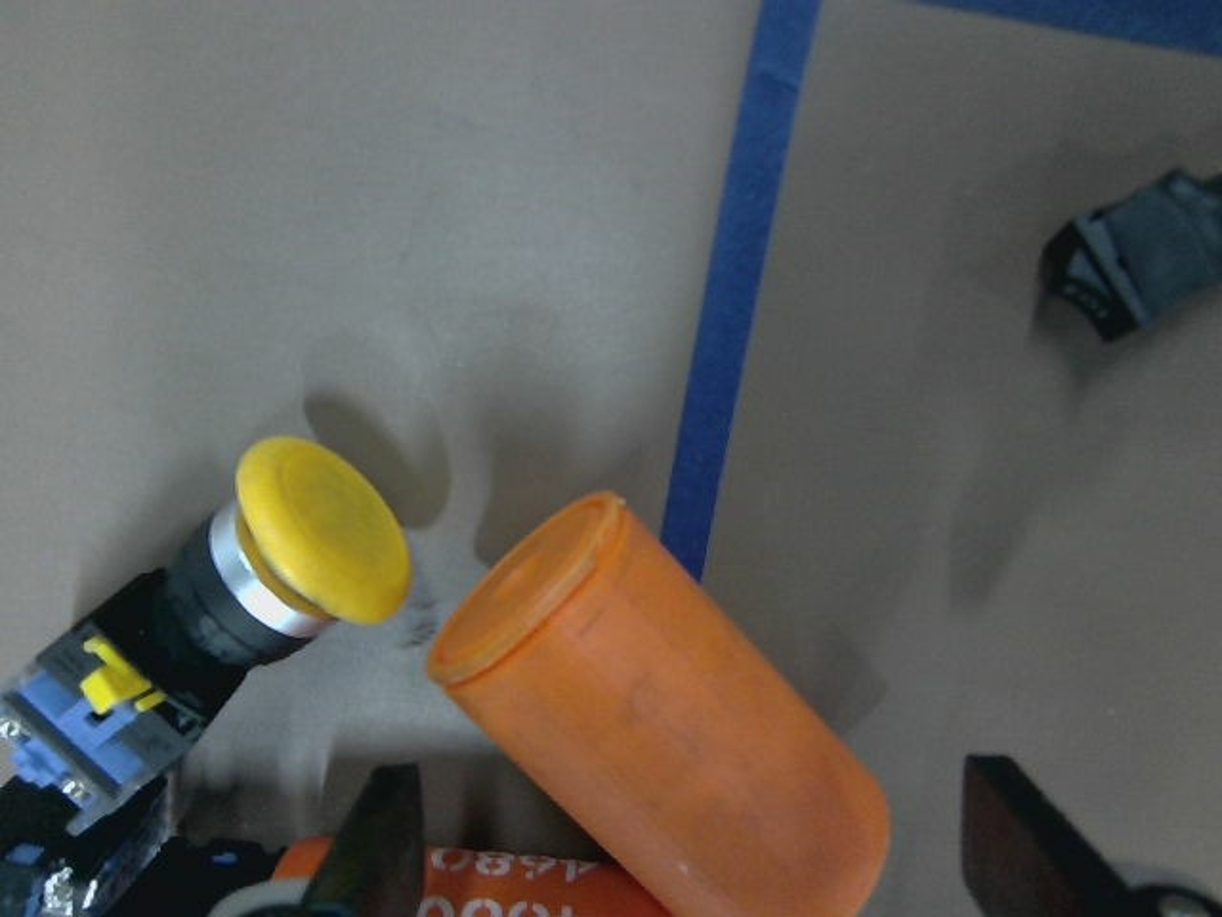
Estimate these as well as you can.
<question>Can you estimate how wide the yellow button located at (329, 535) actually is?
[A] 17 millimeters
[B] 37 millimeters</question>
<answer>B</answer>
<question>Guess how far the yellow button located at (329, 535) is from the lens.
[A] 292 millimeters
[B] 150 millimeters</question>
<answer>B</answer>
